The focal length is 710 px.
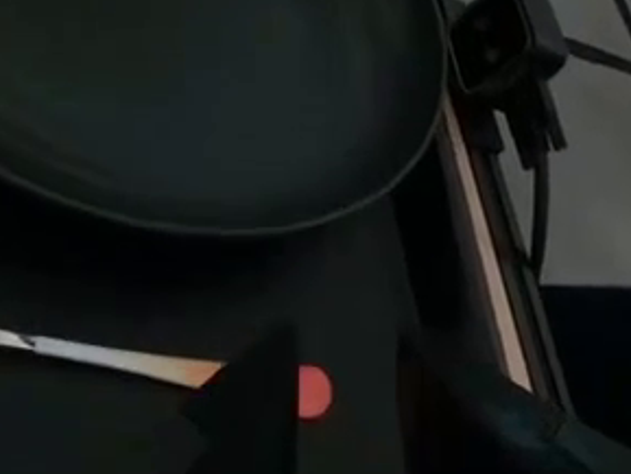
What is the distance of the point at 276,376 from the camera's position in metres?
0.085

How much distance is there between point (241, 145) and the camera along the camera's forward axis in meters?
0.268

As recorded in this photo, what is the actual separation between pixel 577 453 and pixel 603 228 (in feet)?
6.134

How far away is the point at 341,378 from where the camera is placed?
0.850ft

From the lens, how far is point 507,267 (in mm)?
319

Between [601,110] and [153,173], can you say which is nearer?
[153,173]

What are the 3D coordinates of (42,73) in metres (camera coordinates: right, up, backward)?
(-0.095, 0.057, -0.243)

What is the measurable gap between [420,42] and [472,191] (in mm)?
72

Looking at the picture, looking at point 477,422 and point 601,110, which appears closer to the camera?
point 477,422

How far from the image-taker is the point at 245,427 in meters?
0.071

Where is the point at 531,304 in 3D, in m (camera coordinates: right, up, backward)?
(0.096, -0.030, -0.316)

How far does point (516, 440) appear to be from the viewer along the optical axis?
0.230 feet

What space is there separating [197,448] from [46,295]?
0.549 ft

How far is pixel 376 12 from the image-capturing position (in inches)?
12.69

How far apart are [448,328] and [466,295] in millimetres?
18

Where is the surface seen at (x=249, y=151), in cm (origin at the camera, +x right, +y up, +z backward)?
(-2.5, 3.2, -26.7)

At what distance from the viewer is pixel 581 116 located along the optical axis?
199.5 centimetres

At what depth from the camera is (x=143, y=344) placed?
8.89 inches

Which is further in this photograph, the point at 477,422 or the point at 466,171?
the point at 466,171

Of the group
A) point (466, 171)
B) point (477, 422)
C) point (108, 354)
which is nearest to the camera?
point (477, 422)

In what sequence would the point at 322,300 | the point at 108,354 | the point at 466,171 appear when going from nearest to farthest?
the point at 108,354
the point at 322,300
the point at 466,171

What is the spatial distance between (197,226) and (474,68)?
19.6 centimetres
